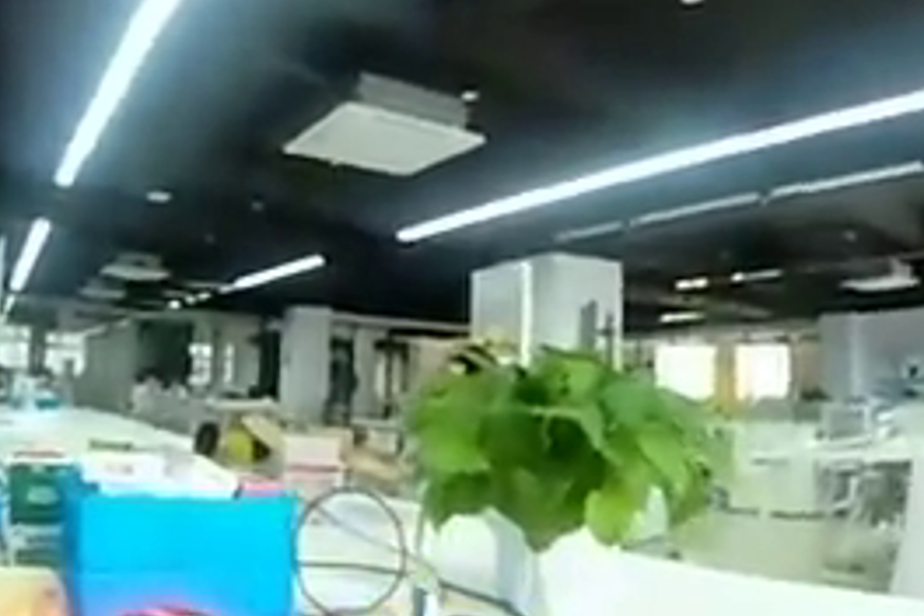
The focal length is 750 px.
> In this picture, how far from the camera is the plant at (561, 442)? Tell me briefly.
The distance from the camera to the plant at (561, 442) is 737 mm.
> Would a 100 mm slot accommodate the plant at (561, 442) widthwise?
No
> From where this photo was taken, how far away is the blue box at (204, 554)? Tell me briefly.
From where the picture was taken, the blue box at (204, 554) is about 648 mm away.
